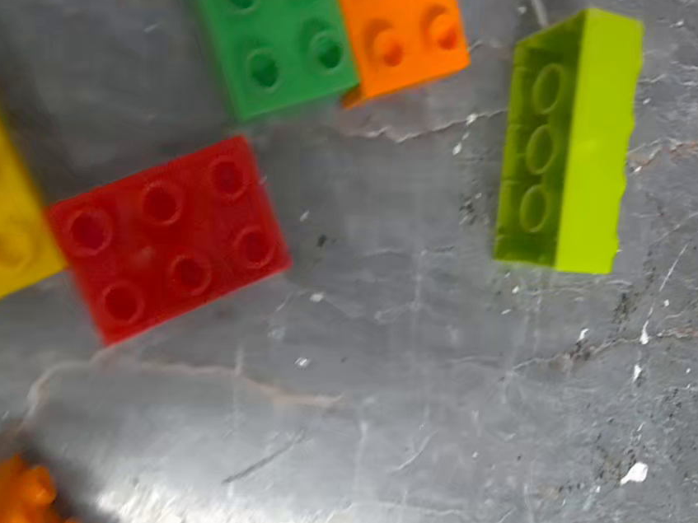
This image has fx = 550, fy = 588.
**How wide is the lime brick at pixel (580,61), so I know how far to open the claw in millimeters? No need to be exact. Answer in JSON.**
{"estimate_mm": 36}

